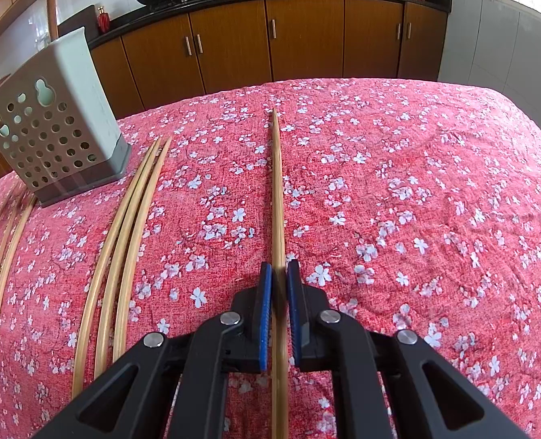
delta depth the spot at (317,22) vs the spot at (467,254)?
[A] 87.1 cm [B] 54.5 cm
A
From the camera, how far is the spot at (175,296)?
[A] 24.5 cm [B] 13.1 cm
B
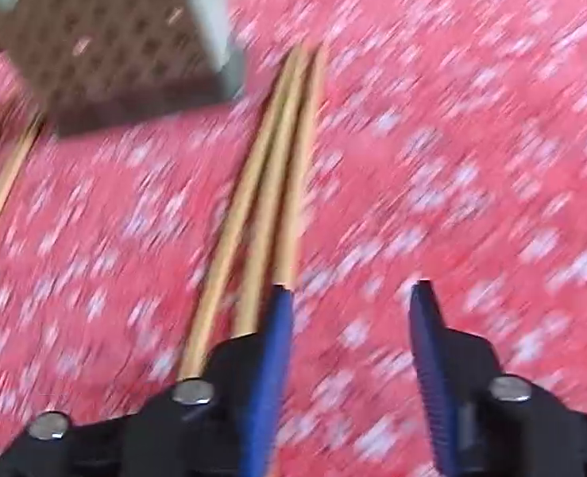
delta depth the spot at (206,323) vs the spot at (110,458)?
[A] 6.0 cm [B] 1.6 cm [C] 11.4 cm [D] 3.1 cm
C
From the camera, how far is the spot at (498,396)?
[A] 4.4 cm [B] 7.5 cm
B
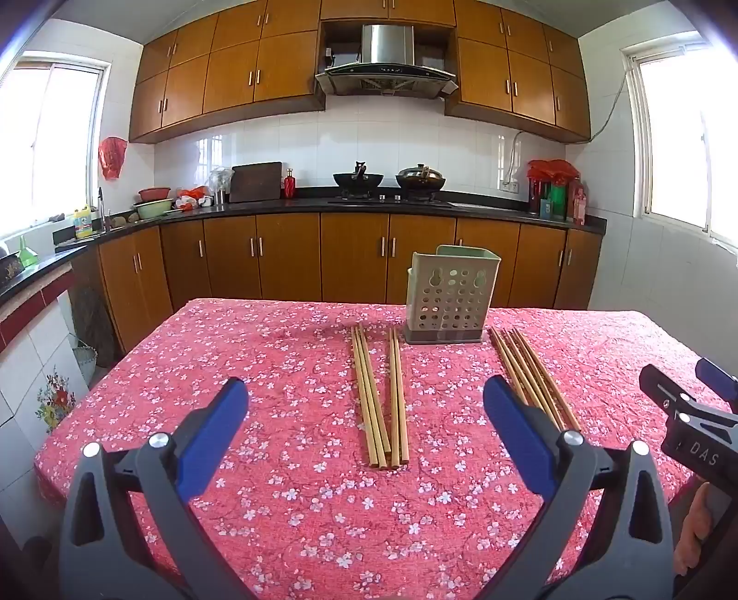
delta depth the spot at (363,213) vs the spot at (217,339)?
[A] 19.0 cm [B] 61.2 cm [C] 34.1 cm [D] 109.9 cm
D
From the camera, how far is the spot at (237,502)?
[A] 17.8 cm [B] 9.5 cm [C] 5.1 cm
A
